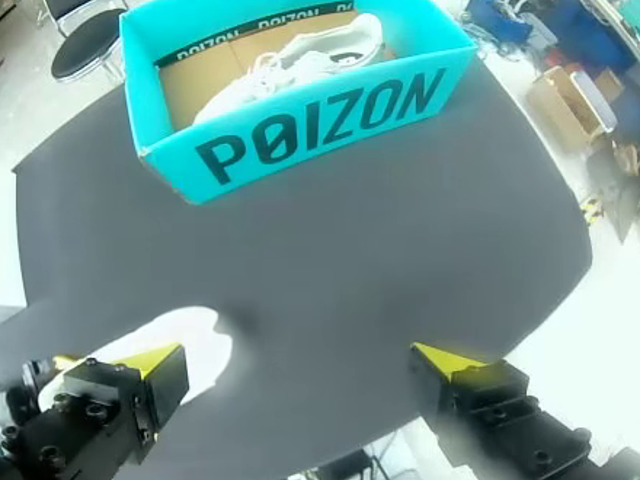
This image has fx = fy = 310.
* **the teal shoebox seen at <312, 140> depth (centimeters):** 36.2
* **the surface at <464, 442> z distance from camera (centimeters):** 6.9
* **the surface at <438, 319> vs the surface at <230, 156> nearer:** surface at <230, 156>
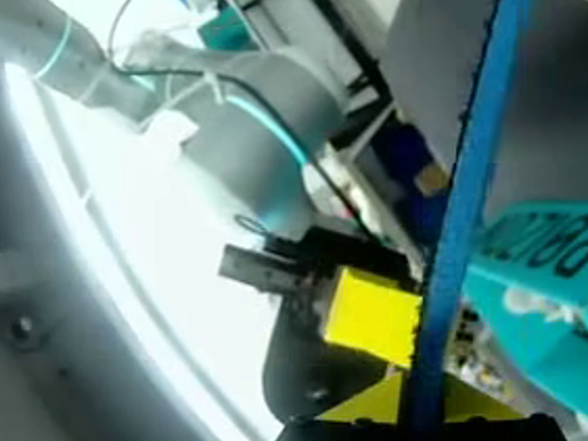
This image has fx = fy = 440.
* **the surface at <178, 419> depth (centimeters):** 298.2
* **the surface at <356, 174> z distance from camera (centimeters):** 256.8
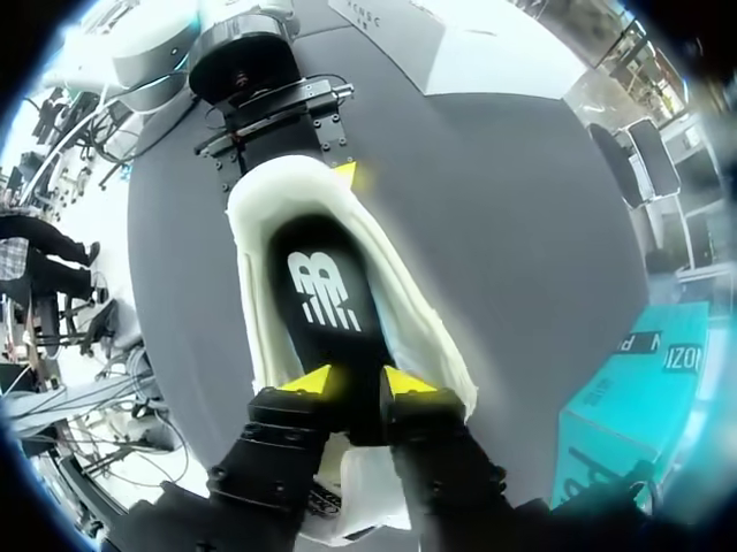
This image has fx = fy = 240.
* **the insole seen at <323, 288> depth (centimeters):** 14.8
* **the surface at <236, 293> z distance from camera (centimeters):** 18.6
